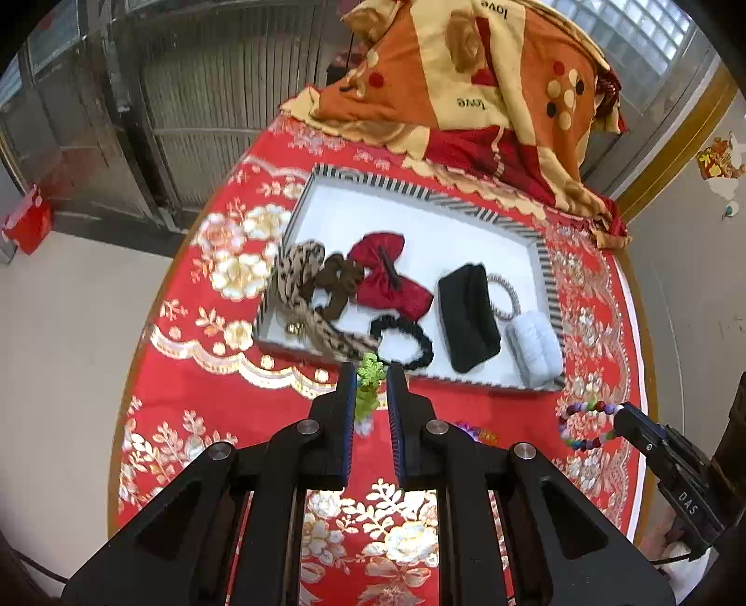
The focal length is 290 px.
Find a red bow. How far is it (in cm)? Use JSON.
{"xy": [384, 289], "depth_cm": 28.4}
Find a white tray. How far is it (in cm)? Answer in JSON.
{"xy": [343, 205], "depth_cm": 34.2}
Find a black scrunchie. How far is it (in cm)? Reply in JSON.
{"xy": [387, 322], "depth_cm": 27.9}
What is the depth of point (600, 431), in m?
0.284
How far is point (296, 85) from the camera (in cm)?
56.9
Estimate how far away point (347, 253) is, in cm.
31.5
